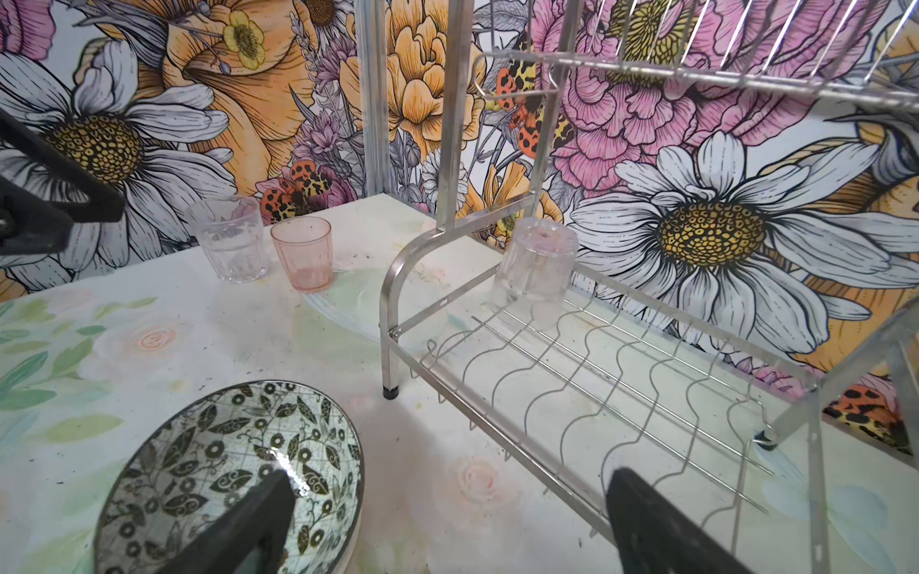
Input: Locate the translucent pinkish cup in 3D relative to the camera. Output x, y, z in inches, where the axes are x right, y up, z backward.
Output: (-7.0, 2.1, -16.3)
